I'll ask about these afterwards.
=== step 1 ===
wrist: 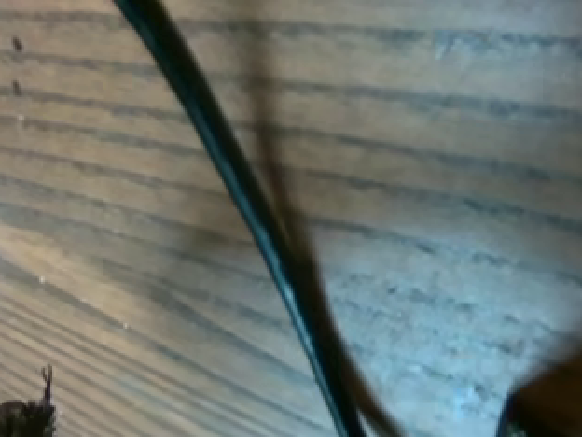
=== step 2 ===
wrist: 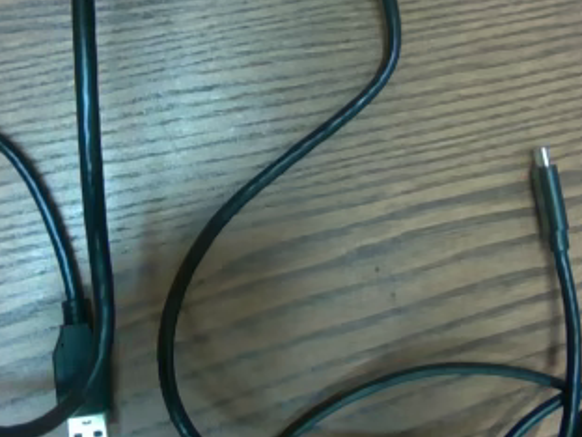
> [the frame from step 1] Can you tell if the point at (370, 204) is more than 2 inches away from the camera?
Yep.
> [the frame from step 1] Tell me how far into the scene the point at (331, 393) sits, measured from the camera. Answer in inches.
Maybe 4.3 inches.
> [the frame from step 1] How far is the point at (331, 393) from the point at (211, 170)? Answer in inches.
Somewhere around 1.8 inches.
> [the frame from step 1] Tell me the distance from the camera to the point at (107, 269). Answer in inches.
5.0 inches.
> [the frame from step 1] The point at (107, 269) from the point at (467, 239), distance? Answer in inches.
About 3.0 inches apart.
